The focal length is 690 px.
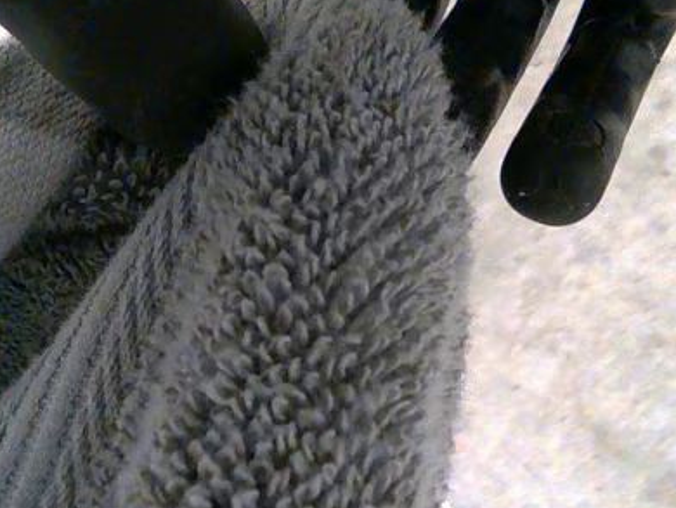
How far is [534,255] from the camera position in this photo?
2.231 ft

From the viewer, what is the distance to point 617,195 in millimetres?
651

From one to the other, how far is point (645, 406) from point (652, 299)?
0.100 metres

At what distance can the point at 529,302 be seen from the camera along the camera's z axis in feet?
2.233

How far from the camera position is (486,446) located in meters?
0.694

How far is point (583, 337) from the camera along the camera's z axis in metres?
0.661

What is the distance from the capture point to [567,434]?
2.181ft

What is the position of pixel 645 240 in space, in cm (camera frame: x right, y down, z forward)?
(29.0, -1.3, 64.1)

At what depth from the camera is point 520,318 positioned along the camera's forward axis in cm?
68.3

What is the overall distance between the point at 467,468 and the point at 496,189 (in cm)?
28.5

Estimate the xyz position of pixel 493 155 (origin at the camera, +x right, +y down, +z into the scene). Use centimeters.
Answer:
(15.9, -10.2, 69.8)

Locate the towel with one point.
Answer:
[226, 385]

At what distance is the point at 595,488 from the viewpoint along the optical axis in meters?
0.654

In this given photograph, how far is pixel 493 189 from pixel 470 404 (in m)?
0.220
